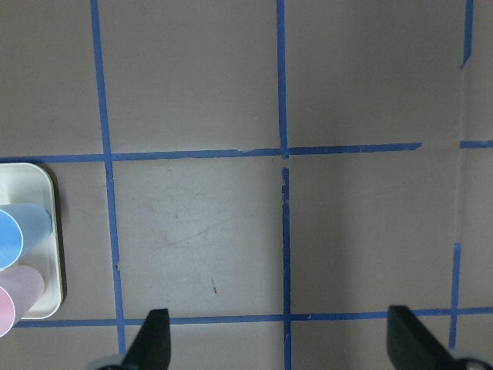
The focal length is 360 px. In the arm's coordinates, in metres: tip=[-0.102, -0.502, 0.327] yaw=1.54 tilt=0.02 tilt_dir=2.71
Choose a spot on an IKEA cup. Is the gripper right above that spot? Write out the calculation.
IKEA cup: at (25, 221)
Where the gripper would land: (257, 205)
Offset right in the image ~ -0.286 m
Offset up in the image ~ -0.006 m
Image right, in the arm's axes = (cos(yaw), sin(yaw)) = (cos(1.54), sin(1.54)) = (0.031, 1.000)
Image up, in the arm's axes = (-sin(yaw), cos(yaw)) = (-1.000, 0.031)
Move = offset right * image right + offset up * image up = -0.286 * (0.031, 1.000) + (-0.006) * (-1.000, 0.031) = (-0.003, -0.286) m
New position = tip + move = (-0.102, -0.502) + (-0.003, -0.286) = (-0.105, -0.788) m
Distance to move = sqrt((-0.003)**2 + (-0.286)**2) = 0.286 m
Lined up (within 0.02 m)? 0.286 >= 0.02, so no
